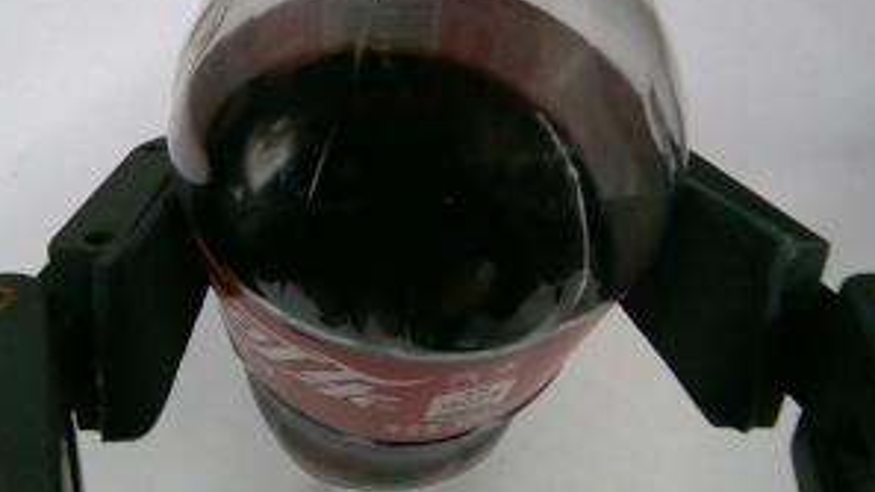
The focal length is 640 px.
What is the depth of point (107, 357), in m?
0.07
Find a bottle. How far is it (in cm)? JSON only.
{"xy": [425, 128], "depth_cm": 7.0}
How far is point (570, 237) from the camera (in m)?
0.07
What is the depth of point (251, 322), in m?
0.09
